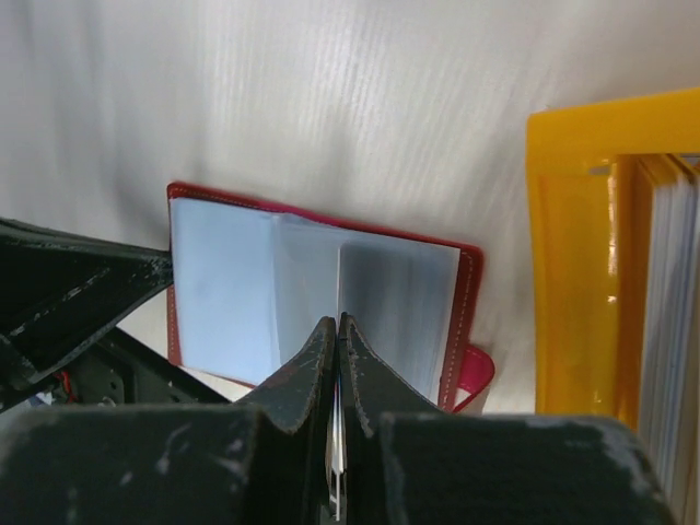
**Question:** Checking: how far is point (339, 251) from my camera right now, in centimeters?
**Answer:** It's 18.0 centimeters away.

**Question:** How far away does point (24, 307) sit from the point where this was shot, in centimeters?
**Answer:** It's 18.3 centimeters away.

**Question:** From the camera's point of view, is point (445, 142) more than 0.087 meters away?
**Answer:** yes

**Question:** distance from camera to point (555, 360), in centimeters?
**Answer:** About 12.3 centimeters.

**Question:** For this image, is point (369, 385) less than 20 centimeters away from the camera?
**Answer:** yes

